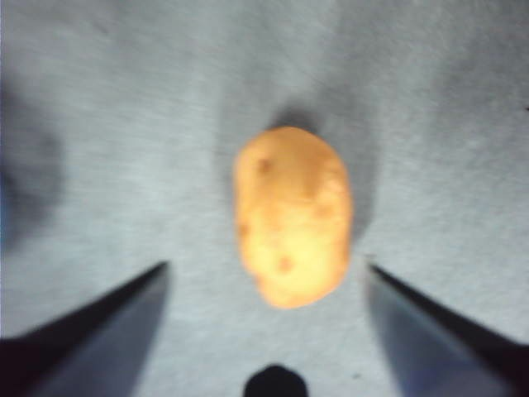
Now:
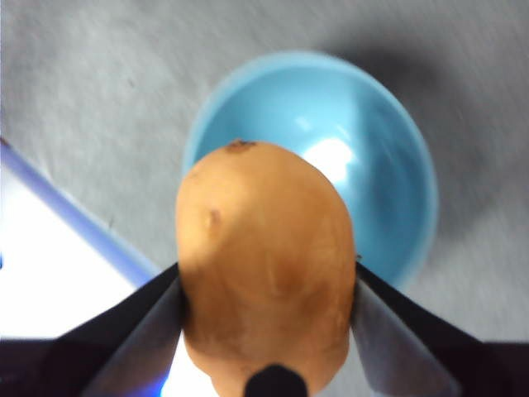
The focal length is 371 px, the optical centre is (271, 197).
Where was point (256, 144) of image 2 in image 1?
moved
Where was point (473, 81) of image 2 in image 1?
[32, 88]
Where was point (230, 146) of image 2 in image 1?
moved
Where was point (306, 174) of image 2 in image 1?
moved
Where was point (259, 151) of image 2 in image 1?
moved
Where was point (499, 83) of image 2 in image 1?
[48, 84]
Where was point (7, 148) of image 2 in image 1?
out of view
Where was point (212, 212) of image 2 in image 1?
moved
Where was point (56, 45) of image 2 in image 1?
out of view
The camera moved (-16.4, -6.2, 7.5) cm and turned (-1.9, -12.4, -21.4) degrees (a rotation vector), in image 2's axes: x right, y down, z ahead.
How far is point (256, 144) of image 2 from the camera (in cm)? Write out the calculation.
In image 1: it moved, so can't triangulate
Depth ≈ 10.8 cm
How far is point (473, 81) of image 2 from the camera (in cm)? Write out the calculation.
In image 1: (32, 88)
Lens distortion: small
With the camera's turn undone = (32, 88) rotated by (1.9, 12.4, 21.4) degrees = (181, 26)
Parallax in x = 181 - 473 = -292 px
Pixels from centre = 181 - 271 = -90 px
Depth = (focal length · move right - pixels from centre · move ahead) / parallax = (371 · (-16.4) - (-90) · 7.5) / (-292) = (-6084.4 - (-675)) / (-292) = -5409.4 / (-292) = 18.5 cm
